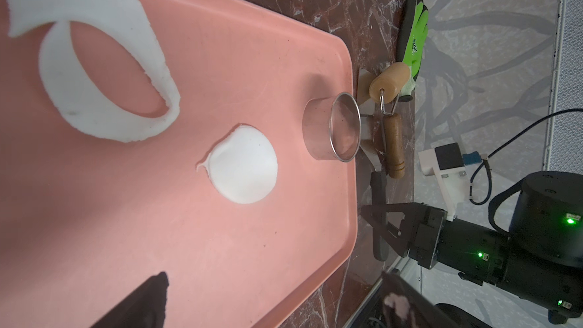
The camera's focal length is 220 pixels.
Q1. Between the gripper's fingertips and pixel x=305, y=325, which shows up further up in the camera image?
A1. the gripper's fingertips

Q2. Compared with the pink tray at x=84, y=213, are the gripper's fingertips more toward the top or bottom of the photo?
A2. bottom

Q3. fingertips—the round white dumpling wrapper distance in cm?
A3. about 10.3cm

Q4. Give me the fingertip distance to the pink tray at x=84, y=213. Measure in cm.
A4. about 10.6cm

